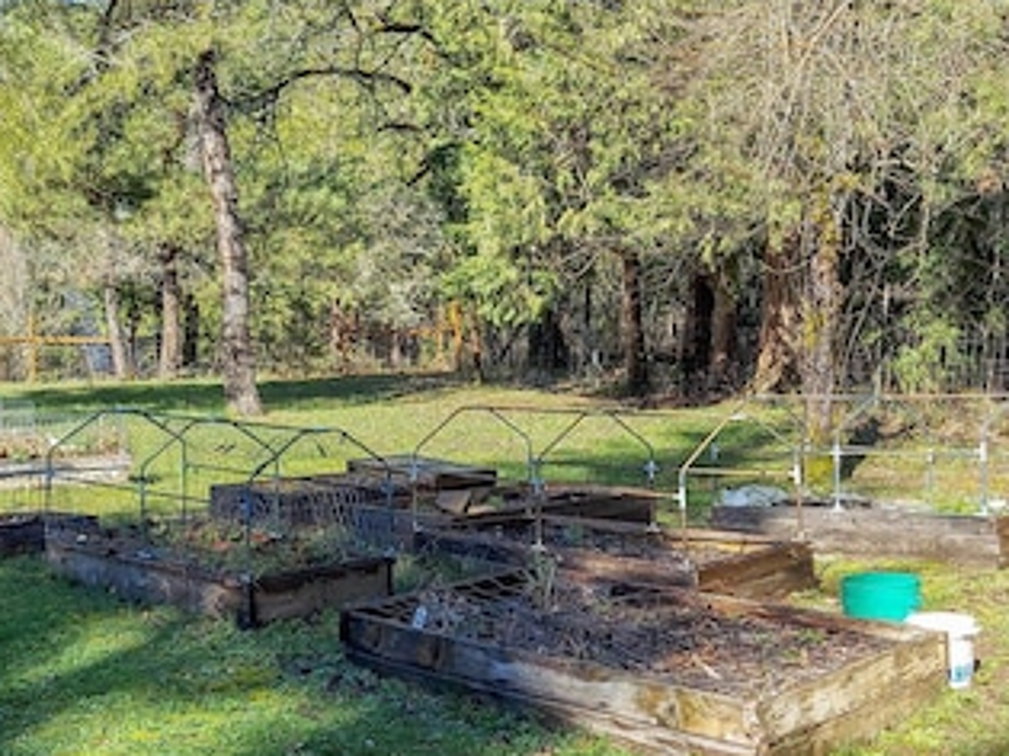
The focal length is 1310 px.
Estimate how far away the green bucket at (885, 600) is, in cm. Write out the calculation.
Edges: (839, 596), (922, 596)
Actual span ≈ 37.1 cm
Apparent span = 922 - 839 = 83 px
Distance = focal length × actual span / apparent span = 1310 × 37.1 / 83 = 585.6 cm
